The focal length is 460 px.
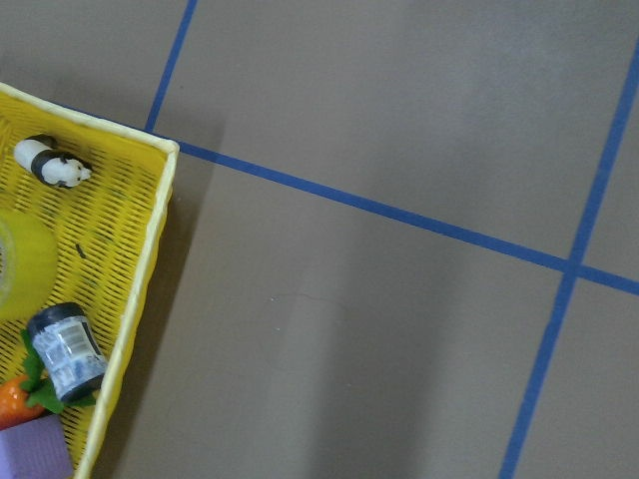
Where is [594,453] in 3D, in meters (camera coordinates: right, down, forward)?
(0.206, 0.162, 0.343)

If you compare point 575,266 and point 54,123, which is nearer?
point 575,266

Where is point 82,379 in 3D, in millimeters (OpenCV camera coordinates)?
(-204, 122, 396)

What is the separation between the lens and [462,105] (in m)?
0.384

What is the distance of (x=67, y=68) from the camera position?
48.6 centimetres

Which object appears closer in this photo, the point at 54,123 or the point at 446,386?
the point at 446,386

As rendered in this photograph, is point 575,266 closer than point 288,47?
Yes

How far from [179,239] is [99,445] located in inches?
7.41

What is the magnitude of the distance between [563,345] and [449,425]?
0.356 feet

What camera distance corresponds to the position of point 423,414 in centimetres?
37.5

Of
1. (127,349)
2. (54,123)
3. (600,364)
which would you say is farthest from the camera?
(54,123)

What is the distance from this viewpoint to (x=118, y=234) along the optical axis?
0.444 metres

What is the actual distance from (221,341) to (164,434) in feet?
0.342

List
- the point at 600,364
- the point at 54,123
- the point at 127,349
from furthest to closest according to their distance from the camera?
the point at 54,123 → the point at 127,349 → the point at 600,364

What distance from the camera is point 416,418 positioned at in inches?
14.80

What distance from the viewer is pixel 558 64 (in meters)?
0.367

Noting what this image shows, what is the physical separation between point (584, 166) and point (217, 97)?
32.5 centimetres

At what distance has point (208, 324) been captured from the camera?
42.6 centimetres

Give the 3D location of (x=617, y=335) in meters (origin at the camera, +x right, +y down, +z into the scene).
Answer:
(0.224, 0.074, 0.345)

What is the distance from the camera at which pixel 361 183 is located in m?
0.400

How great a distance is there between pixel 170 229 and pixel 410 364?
25.4 cm

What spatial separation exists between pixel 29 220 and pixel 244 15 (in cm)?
29.4

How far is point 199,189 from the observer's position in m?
0.438
